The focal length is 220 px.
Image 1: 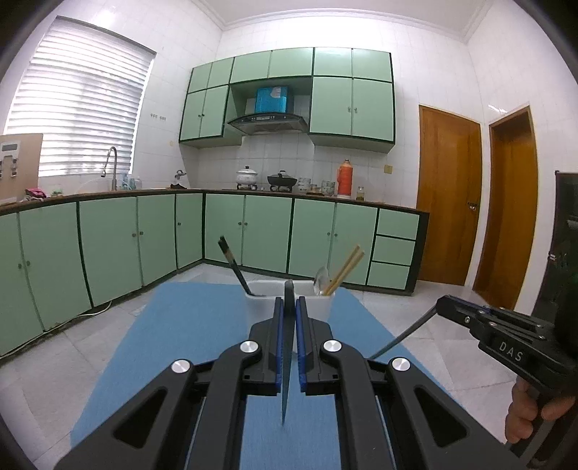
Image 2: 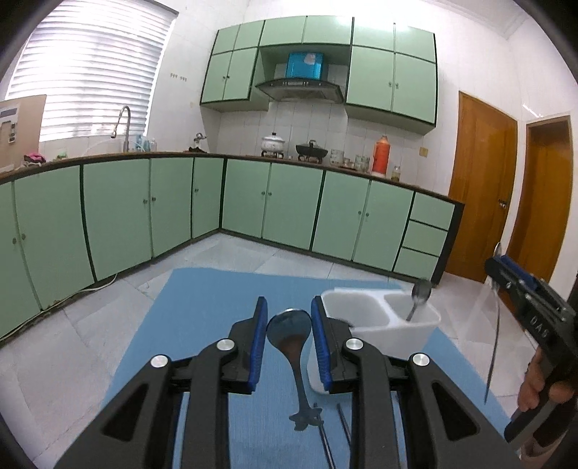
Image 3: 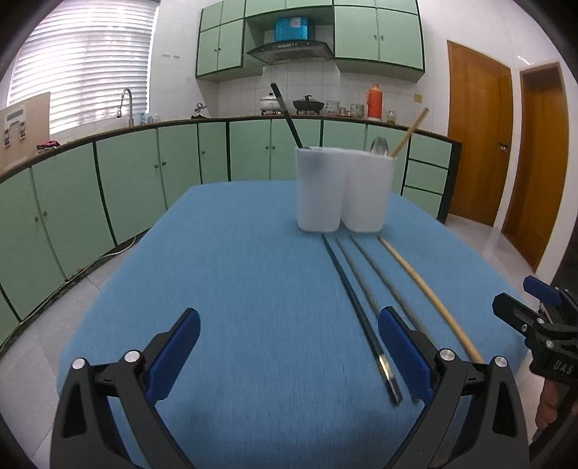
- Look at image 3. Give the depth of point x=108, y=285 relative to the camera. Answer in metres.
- The distance between the lens and point x=108, y=285 is 0.20 m.
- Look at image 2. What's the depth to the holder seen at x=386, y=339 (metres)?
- The holder seen at x=386, y=339 appears at a camera distance of 0.20 m.
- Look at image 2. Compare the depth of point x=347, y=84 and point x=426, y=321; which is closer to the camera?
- For point x=347, y=84 versus point x=426, y=321, closer to the camera is point x=426, y=321.
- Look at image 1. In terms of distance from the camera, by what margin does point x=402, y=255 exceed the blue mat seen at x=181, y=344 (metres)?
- The difference in camera distance, point x=402, y=255 minus the blue mat seen at x=181, y=344, is 1.38 m.
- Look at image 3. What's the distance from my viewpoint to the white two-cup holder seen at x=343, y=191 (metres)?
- The z-distance from the camera to the white two-cup holder seen at x=343, y=191 is 0.31 m.
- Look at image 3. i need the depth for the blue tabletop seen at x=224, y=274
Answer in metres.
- From the lens, the blue tabletop seen at x=224, y=274 is about 0.24 m away.
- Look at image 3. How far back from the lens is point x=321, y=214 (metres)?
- The estimated depth of point x=321, y=214 from the camera is 0.32 m.
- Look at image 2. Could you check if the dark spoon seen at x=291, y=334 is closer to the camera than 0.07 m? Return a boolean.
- False
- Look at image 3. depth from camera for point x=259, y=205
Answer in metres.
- In camera coordinates, point x=259, y=205 has a depth of 0.42 m.
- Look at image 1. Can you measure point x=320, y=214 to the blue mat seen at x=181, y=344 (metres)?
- The real-world distance between point x=320, y=214 and the blue mat seen at x=181, y=344 is approximately 1.64 m.
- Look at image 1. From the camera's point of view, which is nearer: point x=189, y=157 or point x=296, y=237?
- Between point x=189, y=157 and point x=296, y=237, the one that comes first in depth is point x=296, y=237.
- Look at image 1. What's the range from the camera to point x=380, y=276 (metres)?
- Looking through the camera, point x=380, y=276 is about 1.83 m away.
